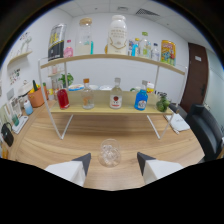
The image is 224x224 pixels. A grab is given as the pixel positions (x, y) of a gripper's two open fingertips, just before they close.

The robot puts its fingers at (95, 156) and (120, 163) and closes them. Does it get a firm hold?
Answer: No

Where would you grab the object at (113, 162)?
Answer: [[97, 152], [123, 153]]

